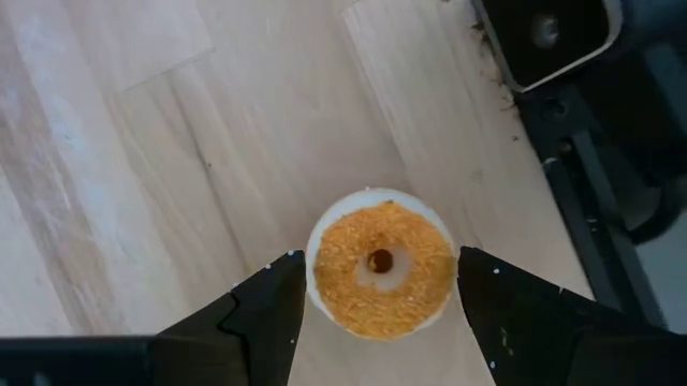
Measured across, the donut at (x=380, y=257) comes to 43 mm.
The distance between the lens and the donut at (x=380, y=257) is 101 mm.
